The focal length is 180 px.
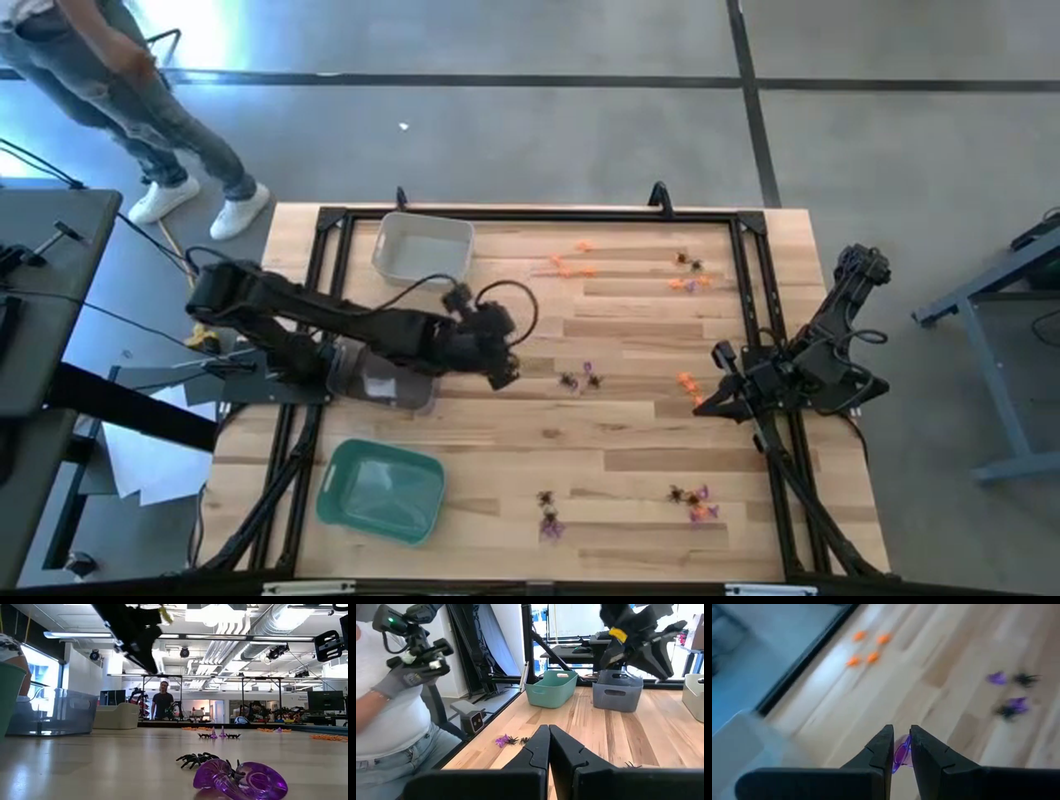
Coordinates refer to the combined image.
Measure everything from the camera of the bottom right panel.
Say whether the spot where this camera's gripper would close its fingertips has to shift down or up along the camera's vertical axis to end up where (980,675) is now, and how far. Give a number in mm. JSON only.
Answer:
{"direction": "up", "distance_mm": 60}

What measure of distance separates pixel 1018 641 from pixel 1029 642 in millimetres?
15

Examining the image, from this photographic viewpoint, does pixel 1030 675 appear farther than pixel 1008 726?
Yes

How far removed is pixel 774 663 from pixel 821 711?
1.960m

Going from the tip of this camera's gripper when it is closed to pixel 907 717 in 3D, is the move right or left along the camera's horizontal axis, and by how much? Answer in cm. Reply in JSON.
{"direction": "right", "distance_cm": 2.1}

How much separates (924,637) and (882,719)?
0.174m

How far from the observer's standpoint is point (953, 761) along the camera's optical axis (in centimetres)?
6.4

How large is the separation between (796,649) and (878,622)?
1.822 meters

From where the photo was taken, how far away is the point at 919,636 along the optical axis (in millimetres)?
330

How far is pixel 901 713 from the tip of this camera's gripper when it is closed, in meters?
0.163

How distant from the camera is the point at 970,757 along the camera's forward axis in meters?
0.220

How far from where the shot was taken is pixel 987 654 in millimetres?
276

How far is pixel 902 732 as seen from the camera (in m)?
0.259

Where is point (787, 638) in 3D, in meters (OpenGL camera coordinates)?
(-1.168, 0.761, -2.031)

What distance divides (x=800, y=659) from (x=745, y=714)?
16.9 cm

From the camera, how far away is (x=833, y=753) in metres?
0.274

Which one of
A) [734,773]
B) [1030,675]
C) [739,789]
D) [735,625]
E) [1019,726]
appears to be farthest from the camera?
[735,625]

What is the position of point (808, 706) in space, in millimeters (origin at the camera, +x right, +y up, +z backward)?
(-149, -6, -331)

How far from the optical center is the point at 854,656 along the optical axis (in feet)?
1.167

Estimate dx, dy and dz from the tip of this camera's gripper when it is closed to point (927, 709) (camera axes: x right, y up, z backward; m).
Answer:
(0.050, 0.010, -0.154)

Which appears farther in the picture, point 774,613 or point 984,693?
point 774,613

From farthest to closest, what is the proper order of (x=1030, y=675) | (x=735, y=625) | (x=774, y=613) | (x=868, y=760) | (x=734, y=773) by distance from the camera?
(x=735, y=625) > (x=774, y=613) > (x=734, y=773) > (x=1030, y=675) > (x=868, y=760)

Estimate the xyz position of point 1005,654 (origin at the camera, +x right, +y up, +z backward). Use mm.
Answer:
(181, 74, -267)

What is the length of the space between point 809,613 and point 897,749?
2.405m

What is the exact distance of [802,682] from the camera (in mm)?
364

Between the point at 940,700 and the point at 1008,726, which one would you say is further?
the point at 940,700

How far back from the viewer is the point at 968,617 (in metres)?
0.320
